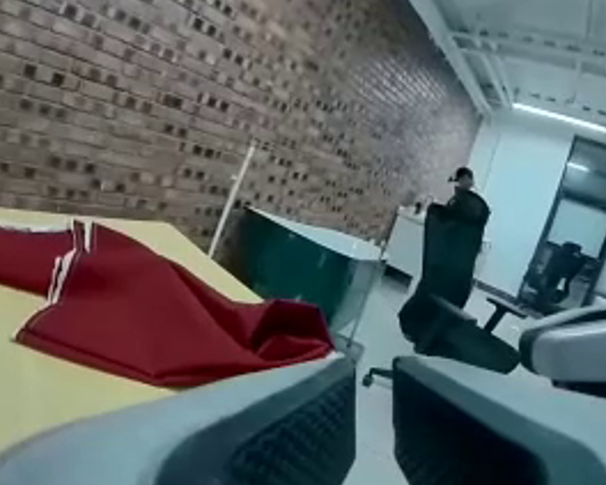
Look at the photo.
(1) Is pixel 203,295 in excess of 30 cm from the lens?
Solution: Yes.
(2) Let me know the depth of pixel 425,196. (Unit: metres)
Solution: Around 4.026 m.
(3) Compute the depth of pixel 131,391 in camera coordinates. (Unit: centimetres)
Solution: Around 36.7 cm.
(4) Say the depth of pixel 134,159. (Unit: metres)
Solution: Around 1.475 m.
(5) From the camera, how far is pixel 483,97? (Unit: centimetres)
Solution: Around 379.3 cm.
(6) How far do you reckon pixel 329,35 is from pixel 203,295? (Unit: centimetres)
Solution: Around 197.0 cm.
